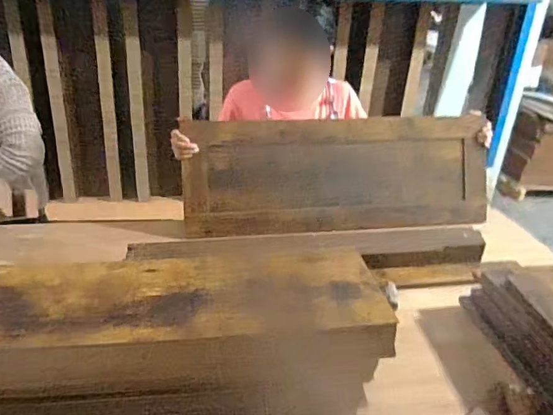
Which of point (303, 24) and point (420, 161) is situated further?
point (303, 24)

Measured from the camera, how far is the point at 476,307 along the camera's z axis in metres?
0.958

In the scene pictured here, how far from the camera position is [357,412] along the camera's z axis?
2.396ft

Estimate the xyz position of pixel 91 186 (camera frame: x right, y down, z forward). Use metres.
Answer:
(-0.971, -0.110, 2.359)

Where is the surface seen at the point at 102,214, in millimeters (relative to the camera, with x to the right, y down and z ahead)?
(-741, 31, 1918)

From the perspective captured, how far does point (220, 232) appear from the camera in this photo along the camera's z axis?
3.961 feet

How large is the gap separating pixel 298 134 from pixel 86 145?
147.4cm

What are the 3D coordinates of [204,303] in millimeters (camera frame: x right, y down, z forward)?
(-102, 136, 646)

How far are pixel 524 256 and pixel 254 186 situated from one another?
71.0 centimetres

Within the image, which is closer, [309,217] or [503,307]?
[503,307]

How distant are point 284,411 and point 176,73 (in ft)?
6.026

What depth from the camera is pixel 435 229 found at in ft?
3.760

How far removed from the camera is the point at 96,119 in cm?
226.7

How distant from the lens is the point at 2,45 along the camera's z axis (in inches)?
76.02

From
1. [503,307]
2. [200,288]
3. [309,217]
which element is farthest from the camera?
[309,217]

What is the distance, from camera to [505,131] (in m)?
2.532

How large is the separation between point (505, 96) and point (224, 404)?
7.627 ft

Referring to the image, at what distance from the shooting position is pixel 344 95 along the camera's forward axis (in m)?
1.287

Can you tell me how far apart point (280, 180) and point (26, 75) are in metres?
1.516

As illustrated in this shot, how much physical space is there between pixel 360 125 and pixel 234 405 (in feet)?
2.697

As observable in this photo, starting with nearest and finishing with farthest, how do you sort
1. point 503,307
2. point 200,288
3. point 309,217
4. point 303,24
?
point 200,288
point 503,307
point 309,217
point 303,24

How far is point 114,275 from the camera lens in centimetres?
68.8

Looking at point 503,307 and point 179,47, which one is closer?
point 503,307
